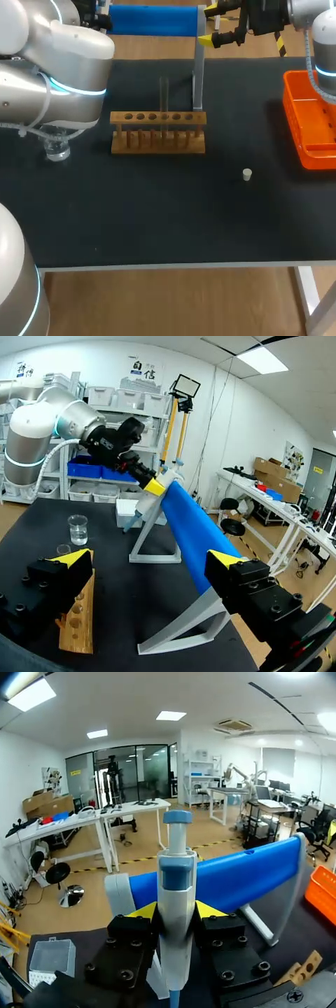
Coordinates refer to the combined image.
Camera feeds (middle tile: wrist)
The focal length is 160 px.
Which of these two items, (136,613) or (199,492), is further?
(199,492)

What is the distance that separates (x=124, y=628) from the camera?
0.859 feet

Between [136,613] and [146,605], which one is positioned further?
[146,605]

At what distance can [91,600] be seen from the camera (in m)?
0.275

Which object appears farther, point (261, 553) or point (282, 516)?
point (261, 553)

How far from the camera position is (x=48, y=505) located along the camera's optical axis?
1.997 feet

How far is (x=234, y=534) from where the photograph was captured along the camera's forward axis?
1640 millimetres

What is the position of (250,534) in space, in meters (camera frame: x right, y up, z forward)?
(1.378, -0.518, 2.386)

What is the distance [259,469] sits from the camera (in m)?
2.792

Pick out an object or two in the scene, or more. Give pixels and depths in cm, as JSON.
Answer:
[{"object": "pipette", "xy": [144, 503], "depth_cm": 36.4}]

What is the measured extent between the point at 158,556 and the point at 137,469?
0.299 meters

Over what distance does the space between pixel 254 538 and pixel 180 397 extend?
226.9 centimetres

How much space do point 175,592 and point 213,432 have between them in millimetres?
2642

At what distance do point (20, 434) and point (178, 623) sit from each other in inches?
14.40

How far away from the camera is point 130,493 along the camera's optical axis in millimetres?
2185

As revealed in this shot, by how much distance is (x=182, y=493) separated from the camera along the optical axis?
316mm

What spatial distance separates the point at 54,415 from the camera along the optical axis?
217 millimetres

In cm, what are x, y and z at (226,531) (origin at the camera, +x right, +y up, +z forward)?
(65.8, -30.2, 168.6)
